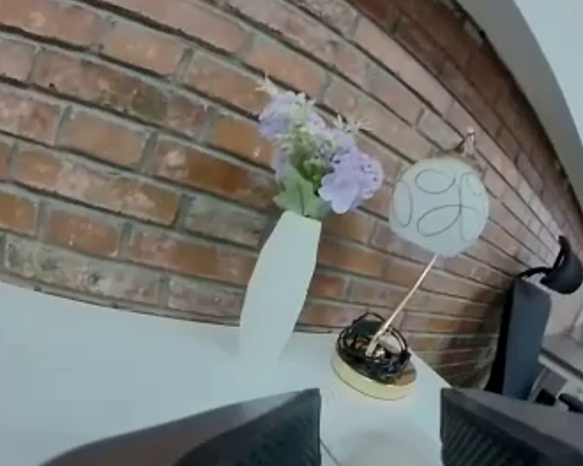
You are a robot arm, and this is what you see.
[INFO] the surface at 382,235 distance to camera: 483 mm
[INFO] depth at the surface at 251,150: 381 mm
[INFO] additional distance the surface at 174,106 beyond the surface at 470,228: 78 mm
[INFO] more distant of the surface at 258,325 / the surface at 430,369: the surface at 430,369
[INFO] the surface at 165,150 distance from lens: 351 mm
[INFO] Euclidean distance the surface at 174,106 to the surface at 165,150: 56 mm
